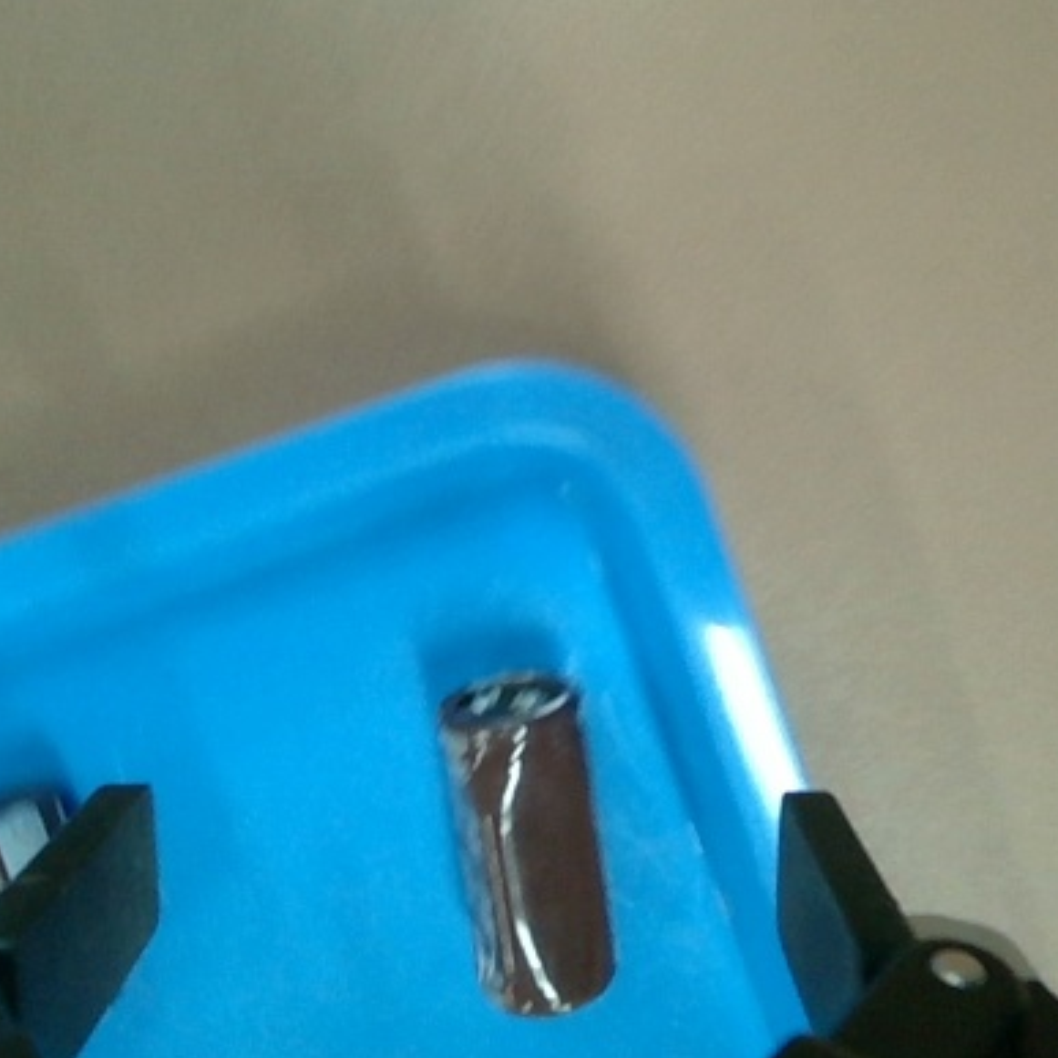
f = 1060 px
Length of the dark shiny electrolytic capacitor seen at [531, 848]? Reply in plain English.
Roughly 6.9 cm at its longest.
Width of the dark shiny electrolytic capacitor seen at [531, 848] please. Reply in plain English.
Roughly 2.8 cm.
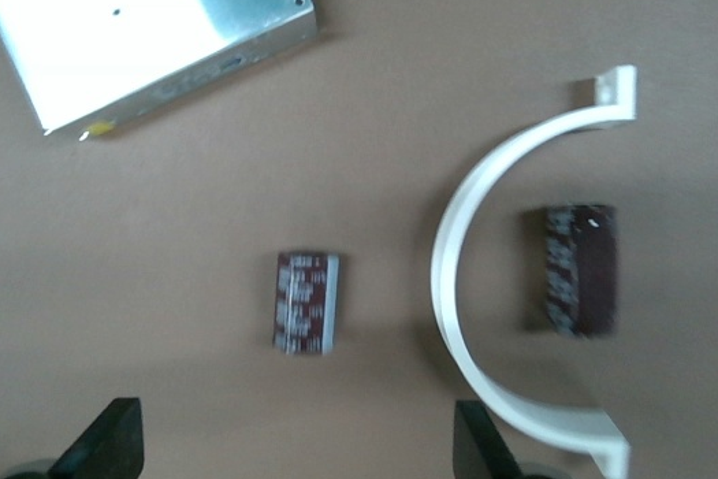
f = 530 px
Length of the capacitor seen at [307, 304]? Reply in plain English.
Roughly 5.0 cm at its longest.
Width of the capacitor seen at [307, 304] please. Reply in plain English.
Roughly 3.0 cm.
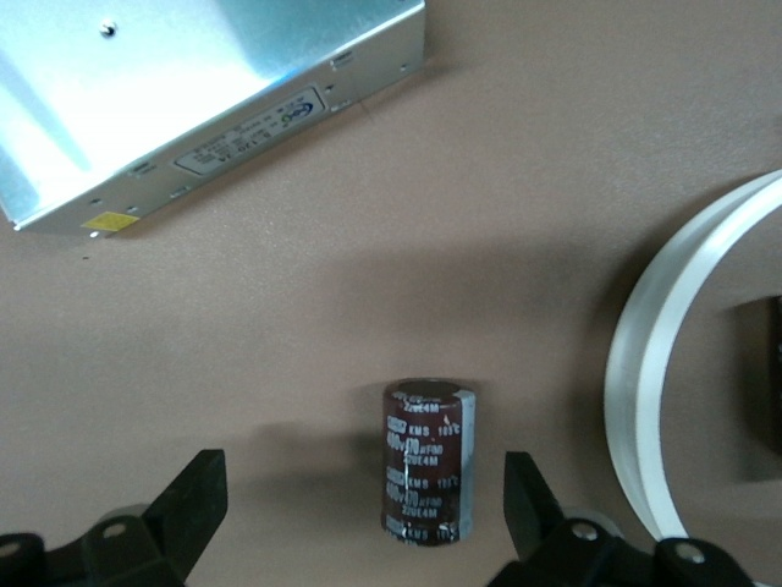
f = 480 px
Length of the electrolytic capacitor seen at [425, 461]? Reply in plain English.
Roughly 5.2 cm at its longest.
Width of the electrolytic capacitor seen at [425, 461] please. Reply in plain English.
Roughly 2.9 cm.
